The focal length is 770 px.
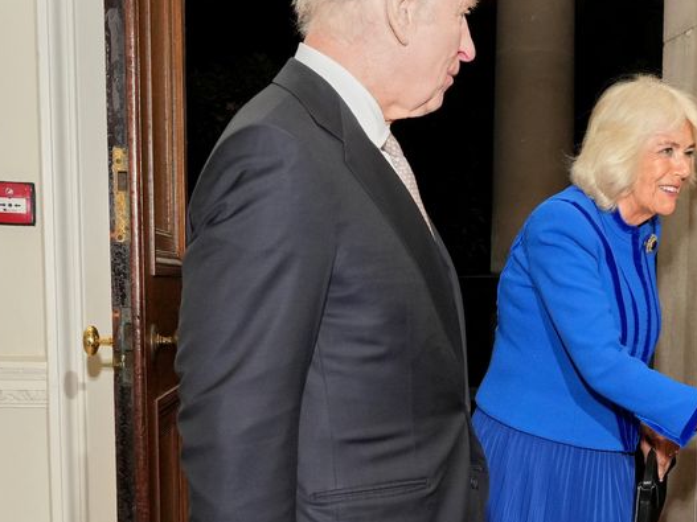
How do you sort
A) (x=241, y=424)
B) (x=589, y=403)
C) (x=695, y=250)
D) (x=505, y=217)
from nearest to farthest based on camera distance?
(x=241, y=424) < (x=589, y=403) < (x=695, y=250) < (x=505, y=217)

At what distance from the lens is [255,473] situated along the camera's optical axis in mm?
889

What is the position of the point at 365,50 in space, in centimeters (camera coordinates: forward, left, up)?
(108, -3, 29)

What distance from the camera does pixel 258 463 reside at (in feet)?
2.91

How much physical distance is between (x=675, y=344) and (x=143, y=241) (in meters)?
1.95

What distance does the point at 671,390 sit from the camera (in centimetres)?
167

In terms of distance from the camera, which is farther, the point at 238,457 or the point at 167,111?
the point at 167,111

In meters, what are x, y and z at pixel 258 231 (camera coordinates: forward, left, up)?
(0.88, 0.10, 0.03)

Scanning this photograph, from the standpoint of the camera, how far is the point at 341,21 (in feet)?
3.51

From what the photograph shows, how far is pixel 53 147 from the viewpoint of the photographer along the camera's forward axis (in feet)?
7.38

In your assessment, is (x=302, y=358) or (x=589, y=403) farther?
(x=589, y=403)

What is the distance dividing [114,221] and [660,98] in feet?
4.41

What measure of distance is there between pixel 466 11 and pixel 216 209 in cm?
49

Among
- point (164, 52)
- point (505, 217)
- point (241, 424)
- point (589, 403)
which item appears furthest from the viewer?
point (505, 217)

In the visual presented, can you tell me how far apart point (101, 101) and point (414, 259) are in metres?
1.56

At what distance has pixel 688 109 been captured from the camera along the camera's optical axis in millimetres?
1883

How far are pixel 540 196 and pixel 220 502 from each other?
17.9ft

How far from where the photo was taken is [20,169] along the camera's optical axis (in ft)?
7.78

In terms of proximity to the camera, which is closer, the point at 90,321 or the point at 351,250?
the point at 351,250

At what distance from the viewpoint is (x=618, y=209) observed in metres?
1.87

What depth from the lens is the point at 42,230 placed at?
2.36 meters

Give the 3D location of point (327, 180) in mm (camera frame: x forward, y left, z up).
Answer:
(935, 24, 97)

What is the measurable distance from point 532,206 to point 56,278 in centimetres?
442
